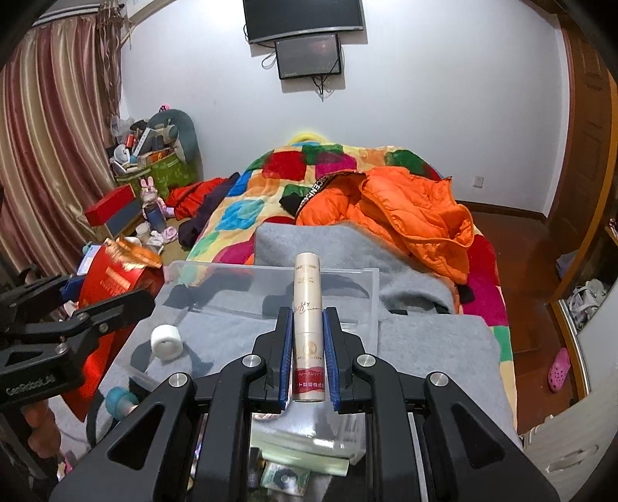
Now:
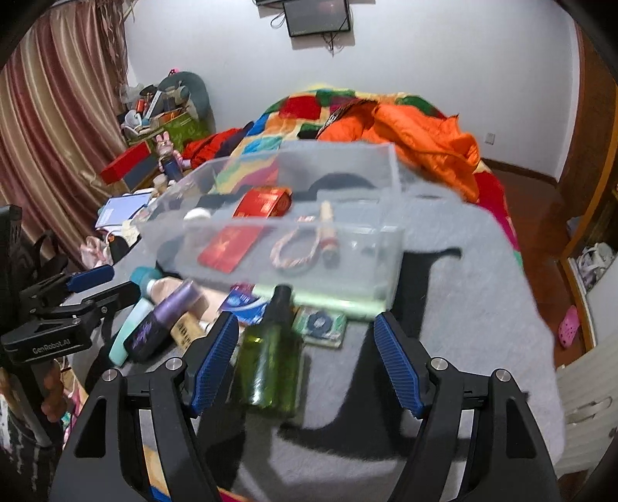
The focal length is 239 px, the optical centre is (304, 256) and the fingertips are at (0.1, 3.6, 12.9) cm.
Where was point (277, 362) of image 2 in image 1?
out of view
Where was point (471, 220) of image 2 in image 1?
[458, 337]
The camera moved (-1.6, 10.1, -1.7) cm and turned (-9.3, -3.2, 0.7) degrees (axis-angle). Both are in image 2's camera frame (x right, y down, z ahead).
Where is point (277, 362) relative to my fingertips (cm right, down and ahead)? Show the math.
In image 1: out of view, so can't triangulate
Depth: about 12.3 cm
Right of the camera: about -1.5 cm
Down from the camera: about 5.9 cm
From the fingertips = (right, down, depth) - fingertips = (-1.5, 5.9, 12.3) - (0.1, 3.6, 12.9) = (-1.6, 2.3, -0.6) cm
Would the fingertips close on that exact spot? no
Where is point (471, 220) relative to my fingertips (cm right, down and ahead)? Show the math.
In image 1: (458, 337)
Lens distortion: too large to triangulate
Depth: about 23.6 cm
Right of the camera: about 20.4 cm
Down from the camera: about -4.4 cm
From the fingertips = (right, down, depth) - fingertips = (20.4, -4.4, 23.6) - (0.1, 3.6, 12.9) = (20.3, -8.0, 10.7) cm
Would the fingertips close on that exact spot? no
